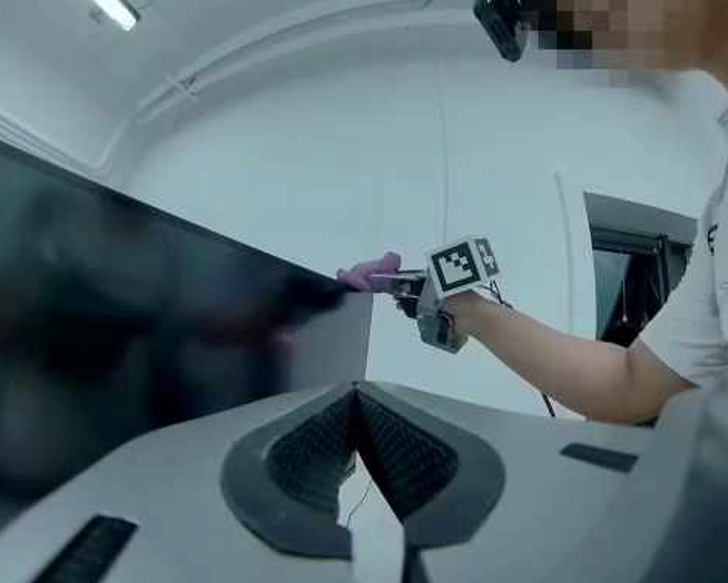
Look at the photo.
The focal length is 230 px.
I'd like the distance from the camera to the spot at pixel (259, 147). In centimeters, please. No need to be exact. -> approximately 132 cm
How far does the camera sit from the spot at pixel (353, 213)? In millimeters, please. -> approximately 1053 mm
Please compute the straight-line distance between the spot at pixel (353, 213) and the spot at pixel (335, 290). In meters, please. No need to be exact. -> approximately 0.81 m
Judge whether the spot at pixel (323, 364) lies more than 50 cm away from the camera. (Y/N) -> N
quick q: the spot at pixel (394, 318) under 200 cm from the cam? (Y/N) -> Y
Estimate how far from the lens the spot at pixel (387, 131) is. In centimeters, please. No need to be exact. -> approximately 107 cm
